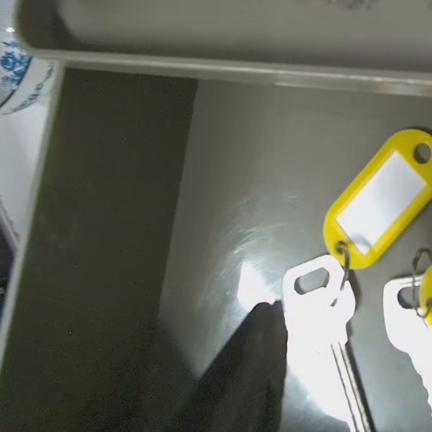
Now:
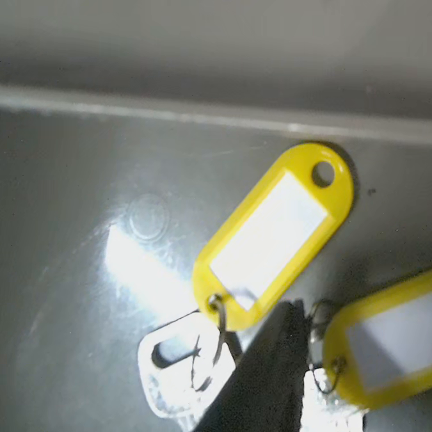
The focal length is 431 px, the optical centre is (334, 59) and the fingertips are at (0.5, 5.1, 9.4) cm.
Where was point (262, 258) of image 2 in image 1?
[375, 216]
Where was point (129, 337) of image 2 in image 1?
[277, 271]
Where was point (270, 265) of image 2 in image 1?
[381, 221]
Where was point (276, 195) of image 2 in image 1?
[387, 168]
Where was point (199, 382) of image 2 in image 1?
[329, 302]
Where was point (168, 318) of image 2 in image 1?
[305, 258]
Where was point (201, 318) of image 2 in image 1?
[330, 258]
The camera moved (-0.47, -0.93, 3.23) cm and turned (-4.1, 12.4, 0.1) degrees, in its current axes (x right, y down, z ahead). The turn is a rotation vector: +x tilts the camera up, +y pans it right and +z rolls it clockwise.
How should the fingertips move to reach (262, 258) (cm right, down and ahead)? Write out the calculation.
Match in image 1: (375, 216)
Lens distortion: small
Corrected for the turn = (375, 216) rotated by (4.1, -12.4, -0.1) degrees = (282, 182)
Disparity in y = 182 − 258 = -76 px
Pixels from centre = 182 − 59 = 123 px
Depth = (focal length × move down − pixels from centre × move ahead) ÷ disparity = (431 × (-0.93) − 123 × 3.23) ÷ (-76) = (-400.83 − 397.29) ÷ (-76) = -798.12 ÷ (-76) = 10.5 cm
Right of the camera ≈ -1.8 cm
Down from the camera ≈ 4.5 cm
From the fingertips = (right, down, depth) − fingertips = (-1.8, 4.5, 10.5) − (0.5, 5.1, 9.4) = (-2.3, -0.6, 1.1) cm
Is that point where the fingertips would close? maybe
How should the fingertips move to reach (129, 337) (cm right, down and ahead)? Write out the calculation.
Match in image 1: (277, 271)
Lens distortion: small
Corrected for the turn = (277, 271) rotated by (4.1, -12.4, -0.1) degrees = (182, 244)
Disparity in y = 244 − 337 = -93 px
Pixels from centre = 244 − 59 = 185 px
Depth = (focal length × move down − pixels from centre × move ahead) ÷ disparity = (431 × (-0.93) − 185 × 3.23) ÷ (-93) = (-400.83 − 597.55) ÷ (-93) = -998.38 ÷ (-93) = 10.7 cm
Right of the camera ≈ -5.1 cm
Down from the camera ≈ 6.5 cm
From the fingertips = (right, down, depth) − fingertips = (-5.1, 6.5, 10.7) − (0.5, 5.1, 9.4) = (-5.6, 1.4, 1.3) cm
Is that point where the fingertips would close? no
